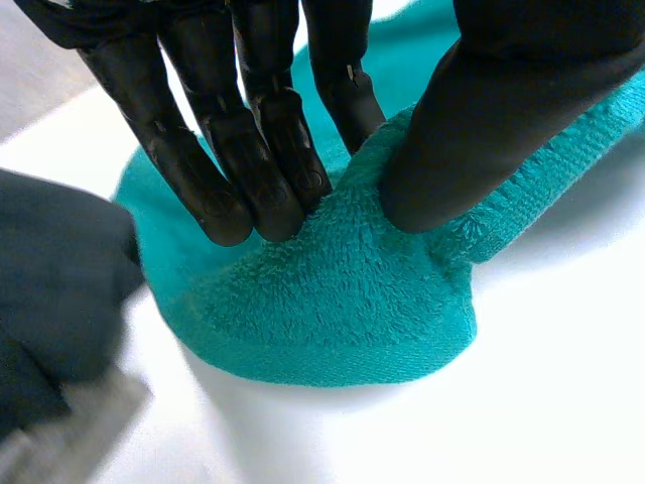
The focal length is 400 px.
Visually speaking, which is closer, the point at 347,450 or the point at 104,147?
the point at 347,450

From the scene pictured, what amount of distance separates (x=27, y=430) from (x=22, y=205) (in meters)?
0.14

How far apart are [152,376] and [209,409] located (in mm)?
44

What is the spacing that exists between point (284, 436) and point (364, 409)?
0.142 ft

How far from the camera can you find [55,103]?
55.6 centimetres

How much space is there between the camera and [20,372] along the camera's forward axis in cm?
20.0

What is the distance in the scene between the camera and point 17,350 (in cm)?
20.0

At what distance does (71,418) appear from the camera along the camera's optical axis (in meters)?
0.22

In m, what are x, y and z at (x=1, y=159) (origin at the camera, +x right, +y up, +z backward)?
(-0.421, 0.112, -0.513)

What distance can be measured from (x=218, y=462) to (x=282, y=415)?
0.128ft

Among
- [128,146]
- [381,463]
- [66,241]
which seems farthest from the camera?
[128,146]

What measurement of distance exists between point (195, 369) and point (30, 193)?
0.17 meters

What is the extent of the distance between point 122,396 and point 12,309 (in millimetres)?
76

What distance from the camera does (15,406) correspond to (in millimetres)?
204

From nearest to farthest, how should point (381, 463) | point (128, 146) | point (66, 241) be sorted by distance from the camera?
1. point (381, 463)
2. point (66, 241)
3. point (128, 146)

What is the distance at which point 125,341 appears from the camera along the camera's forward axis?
0.820ft

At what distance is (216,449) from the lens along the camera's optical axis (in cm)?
20.4

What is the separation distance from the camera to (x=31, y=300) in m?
0.22

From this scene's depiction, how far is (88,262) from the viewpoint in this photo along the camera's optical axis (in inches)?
9.94

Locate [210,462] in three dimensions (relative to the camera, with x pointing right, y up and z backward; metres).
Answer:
(-0.058, -0.111, -0.201)

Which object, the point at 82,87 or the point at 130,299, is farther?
the point at 82,87

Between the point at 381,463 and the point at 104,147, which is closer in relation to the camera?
the point at 381,463

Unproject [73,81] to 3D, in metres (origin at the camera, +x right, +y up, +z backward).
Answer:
(-0.356, 0.234, -0.557)
